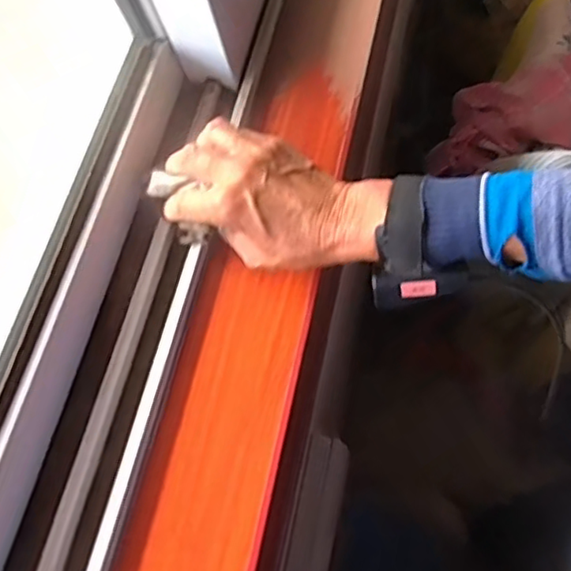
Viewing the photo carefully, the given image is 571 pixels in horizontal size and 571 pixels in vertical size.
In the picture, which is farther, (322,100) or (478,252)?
(322,100)

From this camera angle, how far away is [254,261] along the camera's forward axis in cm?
44.3

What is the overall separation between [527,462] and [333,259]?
1.935 metres

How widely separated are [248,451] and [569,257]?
0.264 meters

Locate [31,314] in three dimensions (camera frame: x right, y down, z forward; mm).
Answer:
(-161, 14, 439)

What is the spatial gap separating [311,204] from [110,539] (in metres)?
0.255

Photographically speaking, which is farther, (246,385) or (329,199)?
(246,385)

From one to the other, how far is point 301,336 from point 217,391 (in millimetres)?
72

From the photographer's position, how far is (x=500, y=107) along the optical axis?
90.2 cm

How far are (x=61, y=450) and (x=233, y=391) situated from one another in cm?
11.7

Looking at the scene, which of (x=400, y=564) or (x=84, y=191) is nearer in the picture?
(x=84, y=191)

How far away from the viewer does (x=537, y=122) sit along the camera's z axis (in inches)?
33.80

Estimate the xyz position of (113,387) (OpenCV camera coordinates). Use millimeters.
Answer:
(-118, 67, 481)

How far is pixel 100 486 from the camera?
1.526 ft

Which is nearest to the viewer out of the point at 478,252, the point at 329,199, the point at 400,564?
the point at 478,252

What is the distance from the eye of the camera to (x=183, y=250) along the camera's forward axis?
499 mm

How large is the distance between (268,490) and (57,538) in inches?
5.32

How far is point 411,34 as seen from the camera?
151.1 centimetres

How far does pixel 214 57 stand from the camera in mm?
492

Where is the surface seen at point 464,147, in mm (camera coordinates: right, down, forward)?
(285, -220, 920)

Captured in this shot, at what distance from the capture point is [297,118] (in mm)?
533

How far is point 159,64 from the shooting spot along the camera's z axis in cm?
49.3

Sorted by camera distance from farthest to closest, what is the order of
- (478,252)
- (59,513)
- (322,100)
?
(322,100) > (59,513) > (478,252)
